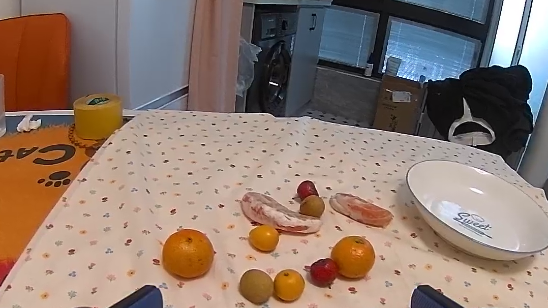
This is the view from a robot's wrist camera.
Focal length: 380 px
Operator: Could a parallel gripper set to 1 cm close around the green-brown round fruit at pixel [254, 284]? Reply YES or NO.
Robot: NO
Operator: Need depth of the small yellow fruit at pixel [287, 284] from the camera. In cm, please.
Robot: 29.9 cm
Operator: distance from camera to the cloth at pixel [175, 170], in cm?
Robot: 46.5 cm
